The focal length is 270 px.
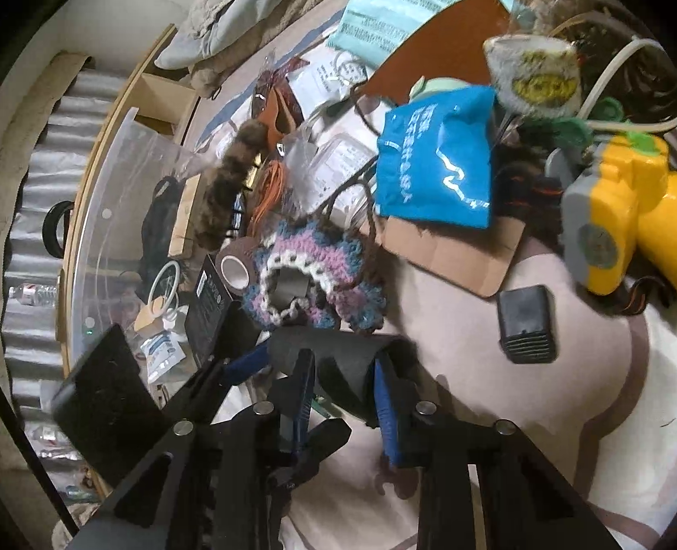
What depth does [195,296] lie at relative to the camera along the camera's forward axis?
260 millimetres

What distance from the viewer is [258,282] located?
18.3cm

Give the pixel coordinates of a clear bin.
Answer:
[125, 200]

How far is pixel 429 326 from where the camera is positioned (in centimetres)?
12.9

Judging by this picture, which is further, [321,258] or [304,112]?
[304,112]

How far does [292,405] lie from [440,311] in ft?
0.273

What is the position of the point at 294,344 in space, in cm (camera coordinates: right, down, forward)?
(-2.7, 4.2, 15.7)

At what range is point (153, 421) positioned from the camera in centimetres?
12.4

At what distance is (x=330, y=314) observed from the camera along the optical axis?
17.0cm

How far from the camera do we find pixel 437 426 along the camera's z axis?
68mm

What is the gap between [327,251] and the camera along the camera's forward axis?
0.139 m

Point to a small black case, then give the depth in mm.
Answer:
(525, 325), 84 mm

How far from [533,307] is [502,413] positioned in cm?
5.1

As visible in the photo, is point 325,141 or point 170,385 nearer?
point 325,141

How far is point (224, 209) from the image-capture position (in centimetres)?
19.8

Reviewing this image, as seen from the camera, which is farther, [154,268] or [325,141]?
[154,268]

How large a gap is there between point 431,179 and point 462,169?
0.013 metres

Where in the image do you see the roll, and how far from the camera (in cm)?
[346, 360], 12.6 cm

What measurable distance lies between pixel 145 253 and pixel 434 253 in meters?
0.412

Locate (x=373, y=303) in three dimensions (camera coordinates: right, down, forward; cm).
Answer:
(1.7, 1.4, 12.9)
